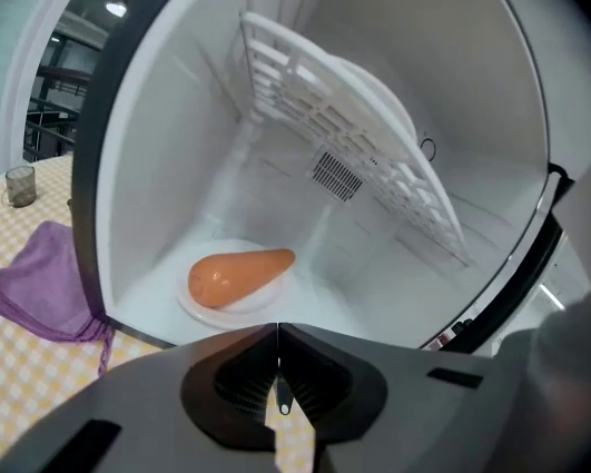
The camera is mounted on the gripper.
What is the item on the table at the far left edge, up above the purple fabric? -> a clear glass mug
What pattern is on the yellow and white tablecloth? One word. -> checkered
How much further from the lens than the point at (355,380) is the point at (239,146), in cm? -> about 16.4 centimeters
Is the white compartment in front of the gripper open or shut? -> It's open, with its inside in full view.
